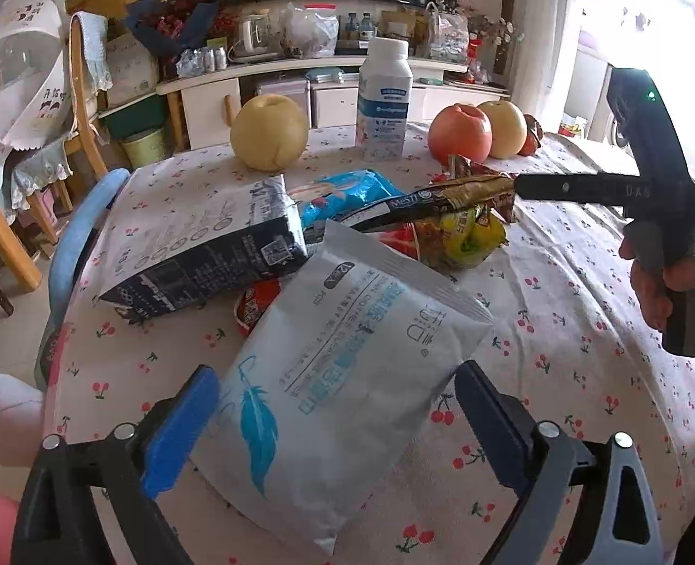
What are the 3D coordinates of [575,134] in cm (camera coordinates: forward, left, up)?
(150.2, -162.4, 103.9)

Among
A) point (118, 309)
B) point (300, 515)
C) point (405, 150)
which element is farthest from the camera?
point (405, 150)

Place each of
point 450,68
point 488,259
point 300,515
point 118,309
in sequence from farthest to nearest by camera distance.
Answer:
point 450,68 → point 488,259 → point 118,309 → point 300,515

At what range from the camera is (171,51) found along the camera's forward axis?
78.9 centimetres

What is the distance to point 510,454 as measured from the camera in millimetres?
65

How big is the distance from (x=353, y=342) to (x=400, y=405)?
0.030 metres

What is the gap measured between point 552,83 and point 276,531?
6.675ft

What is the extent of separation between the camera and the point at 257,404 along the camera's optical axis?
0.105 m

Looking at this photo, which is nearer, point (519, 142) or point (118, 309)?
point (118, 309)

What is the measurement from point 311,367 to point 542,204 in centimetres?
30.3

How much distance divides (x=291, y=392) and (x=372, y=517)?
0.068 metres

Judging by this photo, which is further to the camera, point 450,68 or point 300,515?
point 450,68

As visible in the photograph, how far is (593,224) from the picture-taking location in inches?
10.32

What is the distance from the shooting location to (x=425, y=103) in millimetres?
1277

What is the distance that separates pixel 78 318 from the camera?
0.517ft

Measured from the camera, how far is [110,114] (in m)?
0.846

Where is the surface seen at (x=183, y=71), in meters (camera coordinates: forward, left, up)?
(0.818, 0.616, 0.806)

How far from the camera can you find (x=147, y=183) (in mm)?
281

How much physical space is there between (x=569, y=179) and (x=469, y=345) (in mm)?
125

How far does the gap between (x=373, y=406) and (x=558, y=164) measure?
0.470 meters

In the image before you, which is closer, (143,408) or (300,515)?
(300,515)

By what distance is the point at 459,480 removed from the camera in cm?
11.2

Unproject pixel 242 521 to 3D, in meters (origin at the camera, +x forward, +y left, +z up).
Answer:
(0.096, 0.045, -0.104)
